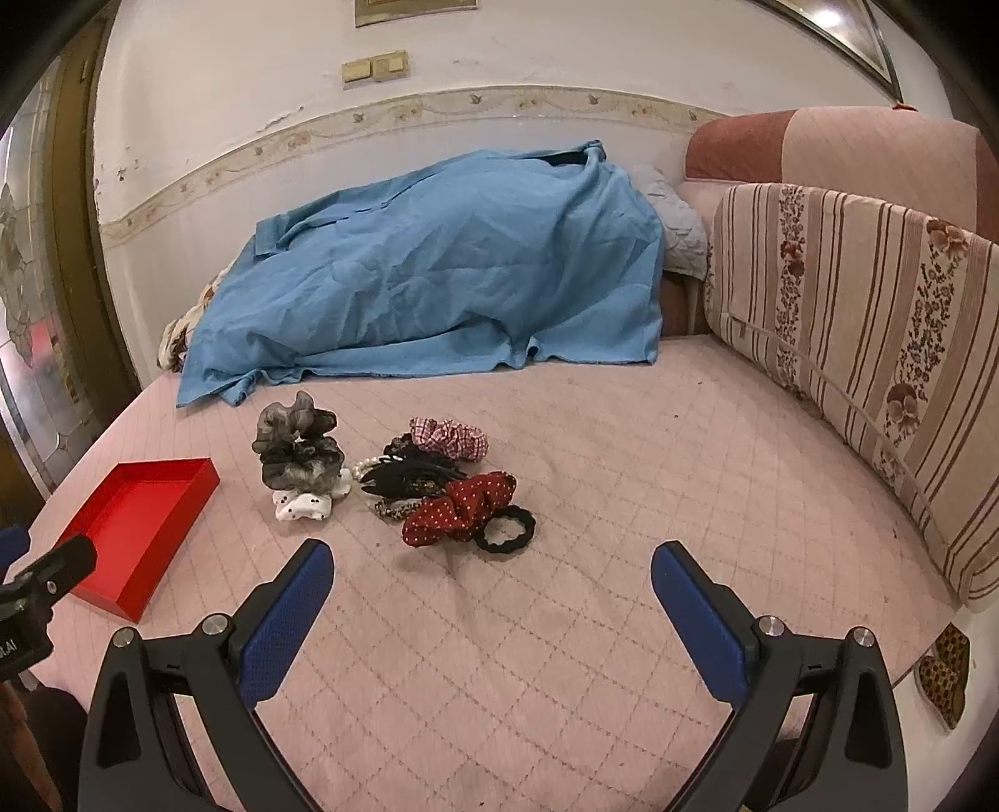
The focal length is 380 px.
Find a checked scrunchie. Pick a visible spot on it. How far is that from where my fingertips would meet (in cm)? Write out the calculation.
Where the fingertips would meet: at (496, 537), depth ≈ 12.9 cm
Checked scrunchie: at (451, 438), depth ≈ 38.0 cm
Ahead = object depth - fingertip depth = 38.0 - 12.9 = 25.1 cm
Right of the fingertips ≈ -4.2 cm
Down from the fingertips ≈ -3.0 cm
Total distance = √(ahead² + right² + down²) = √(25.1² + (-4.2)² + (-3.0)²) = 25.6 cm
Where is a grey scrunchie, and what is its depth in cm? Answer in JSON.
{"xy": [298, 447], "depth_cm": 34.7}
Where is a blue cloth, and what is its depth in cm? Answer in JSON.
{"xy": [437, 275], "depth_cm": 60.2}
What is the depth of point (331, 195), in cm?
77.5
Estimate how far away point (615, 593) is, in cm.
26.6
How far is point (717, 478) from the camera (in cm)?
35.8
